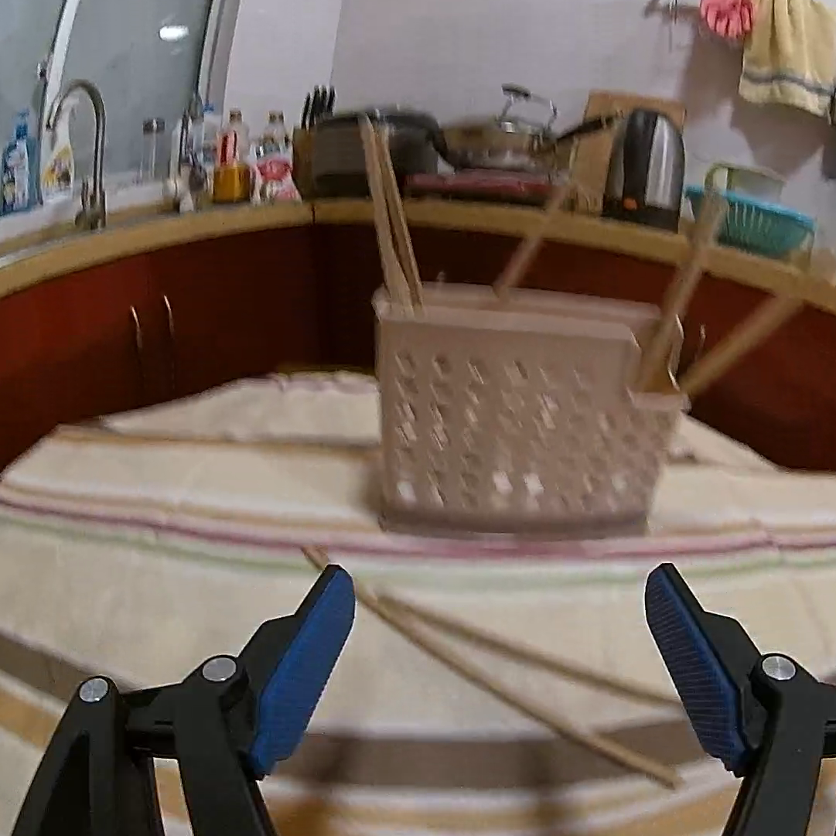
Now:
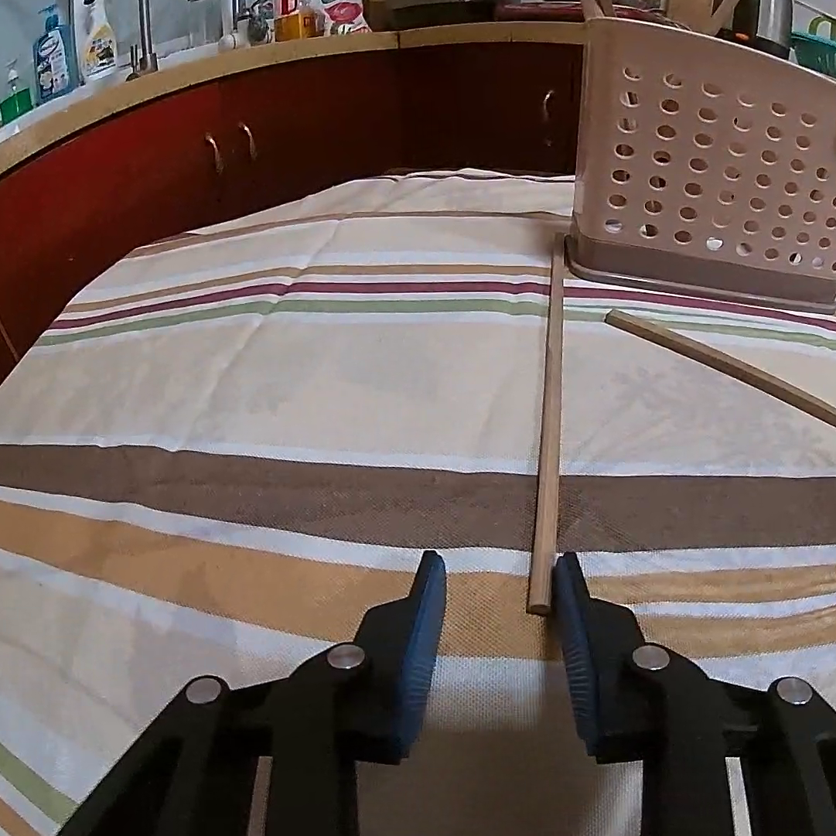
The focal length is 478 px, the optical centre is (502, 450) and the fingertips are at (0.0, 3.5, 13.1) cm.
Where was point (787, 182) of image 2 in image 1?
[569, 435]
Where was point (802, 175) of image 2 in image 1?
[584, 426]
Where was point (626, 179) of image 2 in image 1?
[410, 453]
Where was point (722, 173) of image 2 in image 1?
[498, 439]
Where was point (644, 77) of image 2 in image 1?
[415, 364]
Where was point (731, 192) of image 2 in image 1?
[510, 454]
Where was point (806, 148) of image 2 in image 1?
[586, 401]
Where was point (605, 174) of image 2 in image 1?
[393, 449]
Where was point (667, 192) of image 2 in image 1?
[447, 462]
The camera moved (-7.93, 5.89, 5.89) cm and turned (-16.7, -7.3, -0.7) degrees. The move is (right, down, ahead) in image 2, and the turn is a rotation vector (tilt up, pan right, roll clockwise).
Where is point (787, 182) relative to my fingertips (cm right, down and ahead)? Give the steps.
In image 1: (569, 435)
Lens distortion: too large to triangulate
Estimated depth ≈ 18.8 cm
Right of the camera ≈ 15.0 cm
Down from the camera ≈ -14.1 cm
From the fingertips = (right, down, depth) − fingertips = (15.0, -14.1, 18.8) − (0.0, 3.5, 13.1) = (15.0, -17.6, 5.7) cm
If I closed now, would that point be between the fingertips? no
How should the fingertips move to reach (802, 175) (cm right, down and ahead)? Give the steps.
In image 1: (584, 426)
Lens distortion: too large to triangulate
Estimated depth ≈ 18.4 cm
Right of the camera ≈ 15.9 cm
Down from the camera ≈ -14.5 cm
From the fingertips = (right, down, depth) − fingertips = (15.9, -14.5, 18.4) − (0.0, 3.5, 13.1) = (15.9, -18.0, 5.3) cm
If I closed now, would that point be between the fingertips? no
